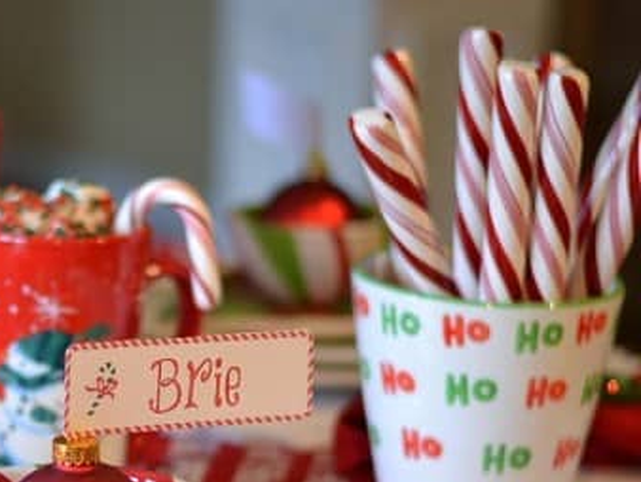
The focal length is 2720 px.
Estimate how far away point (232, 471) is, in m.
1.448
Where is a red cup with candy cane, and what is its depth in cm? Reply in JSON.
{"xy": [67, 296], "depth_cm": 133.1}
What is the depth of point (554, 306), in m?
1.289
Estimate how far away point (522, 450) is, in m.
1.307
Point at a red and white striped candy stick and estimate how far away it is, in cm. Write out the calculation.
Pixel: (473, 152)
Edges: (465, 296), (480, 29)
Size in pixels = √((480 - 465)² + (296 - 29)²) = 267 px
Actual size ≈ 12.9 cm
Depth = focal length · actual size / size in pixels = 2720 · 12.9 / 267 = 131.4 cm
